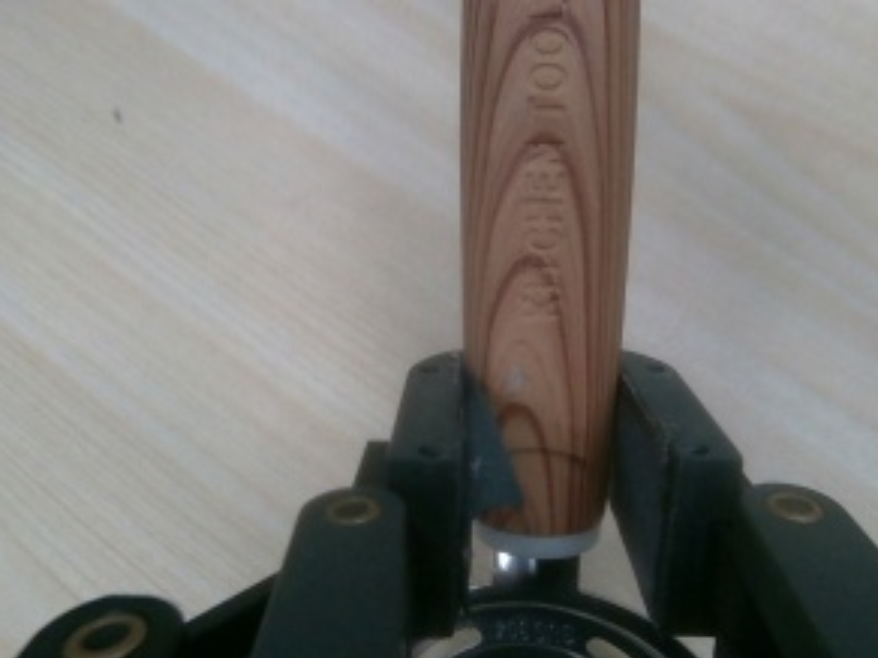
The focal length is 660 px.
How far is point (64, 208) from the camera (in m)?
0.17
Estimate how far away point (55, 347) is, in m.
0.17
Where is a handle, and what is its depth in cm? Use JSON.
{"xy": [548, 226], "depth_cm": 8.5}
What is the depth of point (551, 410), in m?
0.09
